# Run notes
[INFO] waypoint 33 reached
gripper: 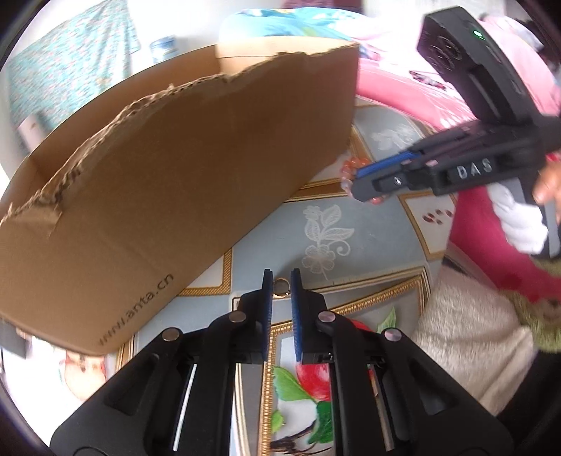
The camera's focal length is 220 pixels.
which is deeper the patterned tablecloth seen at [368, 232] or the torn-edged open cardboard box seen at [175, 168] the patterned tablecloth
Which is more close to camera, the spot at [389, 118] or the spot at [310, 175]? the spot at [310, 175]
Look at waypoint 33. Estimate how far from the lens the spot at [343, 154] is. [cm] roughly 20.9 centimeters
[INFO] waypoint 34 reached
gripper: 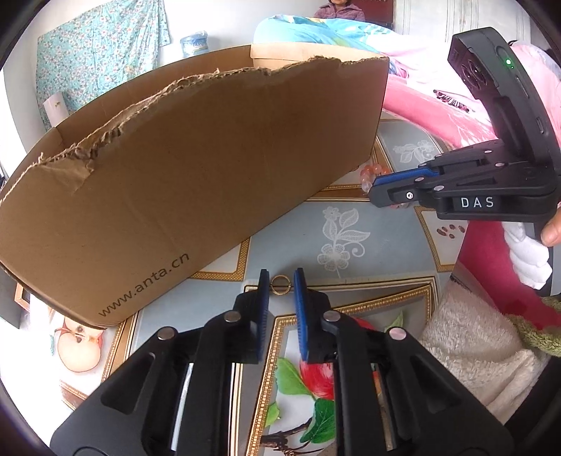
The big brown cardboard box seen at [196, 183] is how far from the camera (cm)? roughly 9.6 centimeters
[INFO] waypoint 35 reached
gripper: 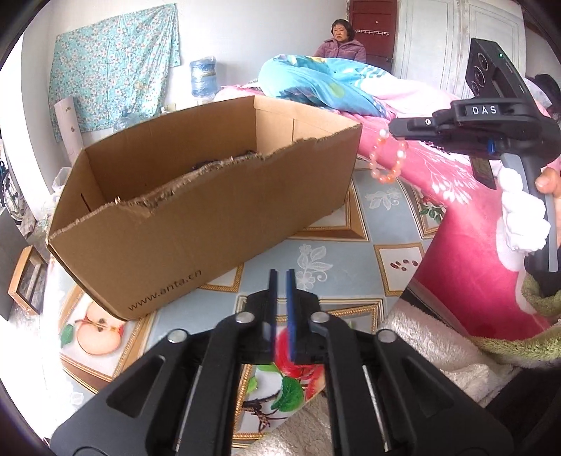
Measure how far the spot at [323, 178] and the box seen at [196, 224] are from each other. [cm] roughly 13.5 centimeters
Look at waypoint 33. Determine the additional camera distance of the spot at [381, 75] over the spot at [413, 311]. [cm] roughly 20.5 centimeters
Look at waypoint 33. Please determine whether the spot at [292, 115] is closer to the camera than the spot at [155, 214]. no
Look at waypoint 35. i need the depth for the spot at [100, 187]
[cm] roughly 23.5 centimeters
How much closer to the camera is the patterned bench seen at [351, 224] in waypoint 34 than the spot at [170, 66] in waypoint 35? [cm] 126.8 centimeters
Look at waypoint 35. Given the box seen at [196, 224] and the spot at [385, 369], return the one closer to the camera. the spot at [385, 369]
